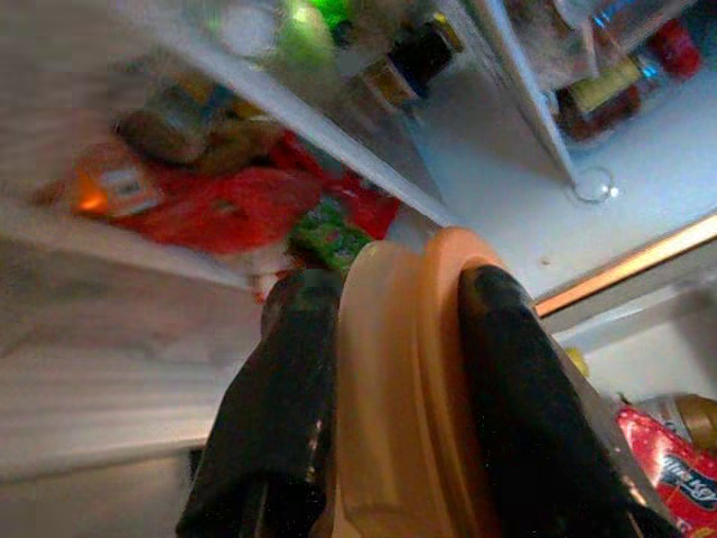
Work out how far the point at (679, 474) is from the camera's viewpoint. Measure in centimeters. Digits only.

39

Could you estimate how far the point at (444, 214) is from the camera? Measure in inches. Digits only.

23

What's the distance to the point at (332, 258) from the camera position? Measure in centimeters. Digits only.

58

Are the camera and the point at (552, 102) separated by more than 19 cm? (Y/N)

Y

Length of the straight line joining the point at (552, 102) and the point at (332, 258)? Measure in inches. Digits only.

12

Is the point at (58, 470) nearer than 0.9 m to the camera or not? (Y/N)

Y

